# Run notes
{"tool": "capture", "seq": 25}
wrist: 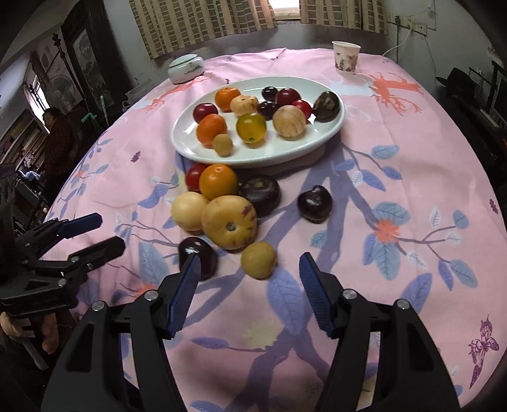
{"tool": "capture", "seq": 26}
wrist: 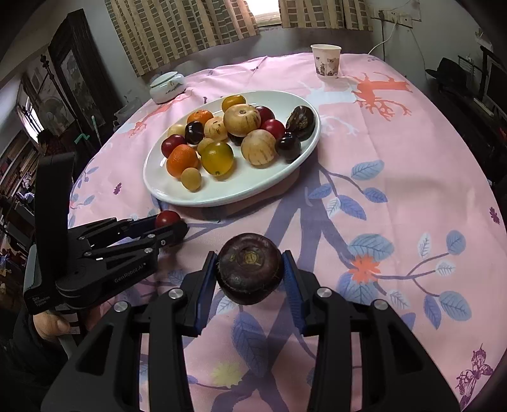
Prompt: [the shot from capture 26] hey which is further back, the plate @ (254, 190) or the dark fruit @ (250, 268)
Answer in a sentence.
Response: Comparing the dark fruit @ (250, 268) and the plate @ (254, 190), the more distant object is the plate.

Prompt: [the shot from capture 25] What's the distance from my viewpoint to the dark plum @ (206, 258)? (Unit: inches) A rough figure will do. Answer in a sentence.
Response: The estimated depth of the dark plum @ (206, 258) from the camera is 6 in.

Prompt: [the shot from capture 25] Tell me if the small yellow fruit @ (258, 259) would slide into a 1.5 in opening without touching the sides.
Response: Yep.

